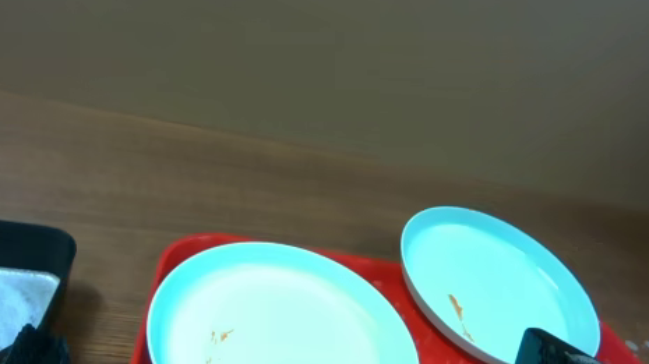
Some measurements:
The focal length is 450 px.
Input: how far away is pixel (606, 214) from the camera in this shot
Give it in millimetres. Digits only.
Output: 744
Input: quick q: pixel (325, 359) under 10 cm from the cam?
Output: Nope
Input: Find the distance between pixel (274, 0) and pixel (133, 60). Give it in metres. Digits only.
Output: 0.181
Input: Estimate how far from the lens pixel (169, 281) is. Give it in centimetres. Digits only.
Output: 30.4
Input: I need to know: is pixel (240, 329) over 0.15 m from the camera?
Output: Yep
